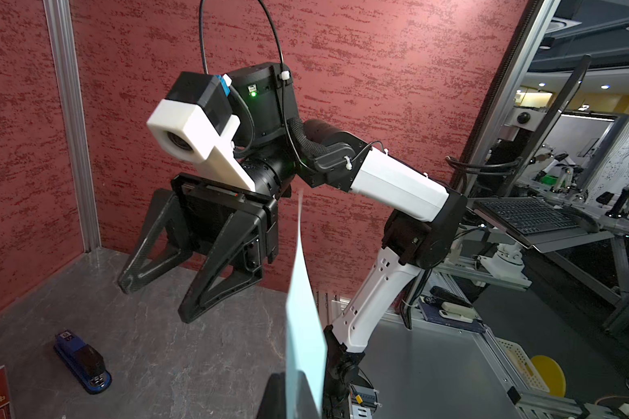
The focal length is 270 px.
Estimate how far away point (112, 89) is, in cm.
70.7
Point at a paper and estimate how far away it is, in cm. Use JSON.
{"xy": [307, 351], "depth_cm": 9.1}
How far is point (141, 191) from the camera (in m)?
0.81
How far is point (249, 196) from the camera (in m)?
0.23
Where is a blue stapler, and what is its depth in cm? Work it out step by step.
Position in the image: (83, 360)
Edge pixels: (61, 332), (106, 388)
Size in pixels = √((106 - 61)² + (388 - 332)²) = 72 px
Real size ≈ 14.9 cm
Depth = focal length · real size / size in pixels = 270 · 14.9 / 72 = 55.9 cm
